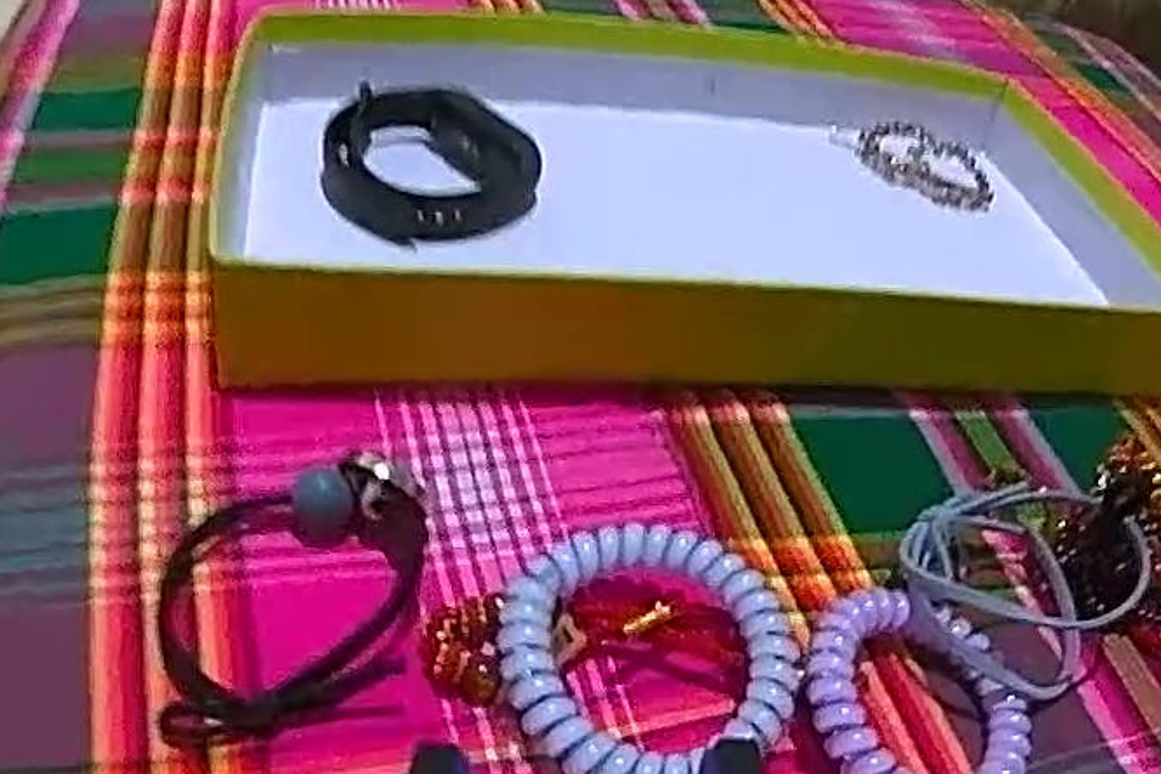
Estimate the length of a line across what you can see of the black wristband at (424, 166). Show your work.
Physical size ≈ 6.0 cm
Edge pixels: (324, 162), (541, 171)
Apparent size = √((541 − 324)² + (171 − 162)²) = 217 px
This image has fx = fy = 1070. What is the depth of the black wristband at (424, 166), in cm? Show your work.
Distance from the camera = focal length × physical size / apparent size = 1070 × 6.0 / 217 = 29.6 cm
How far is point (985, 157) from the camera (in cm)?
38.7
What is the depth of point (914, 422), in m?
0.266
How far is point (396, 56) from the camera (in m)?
0.327
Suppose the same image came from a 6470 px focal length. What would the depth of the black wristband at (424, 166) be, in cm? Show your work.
Distance from the camera = focal length × physical size / apparent size = 6470 × 6.0 / 217 = 178.9 cm
